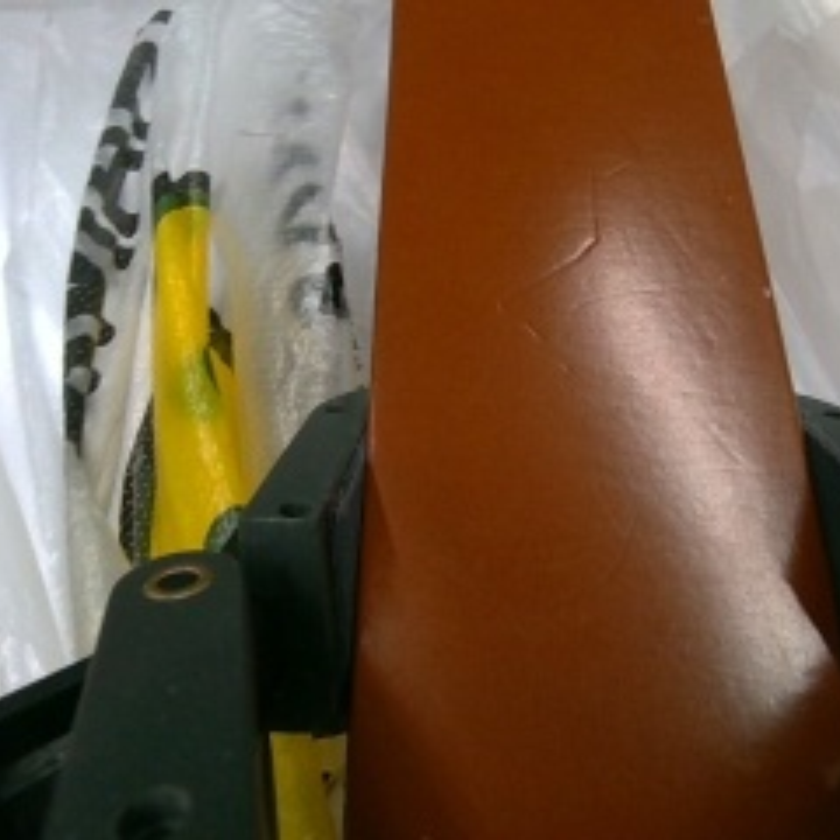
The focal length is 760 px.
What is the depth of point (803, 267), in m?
0.172
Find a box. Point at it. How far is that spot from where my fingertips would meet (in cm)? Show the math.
Where the fingertips would meet: pixel (569, 464), depth ≈ 11.2 cm
Box: pixel (582, 351), depth ≈ 9.1 cm
Ahead = object depth − fingertip depth = 9.1 − 11.2 = -2.1 cm
Right of the fingertips ≈ 0.0 cm
Down from the fingertips ≈ -1.5 cm
Distance = √(ahead² + right² + down²) = √((-2.1)² + 0.0² + (-1.5)²) = 2.6 cm
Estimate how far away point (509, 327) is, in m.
0.093
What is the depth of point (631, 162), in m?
0.106
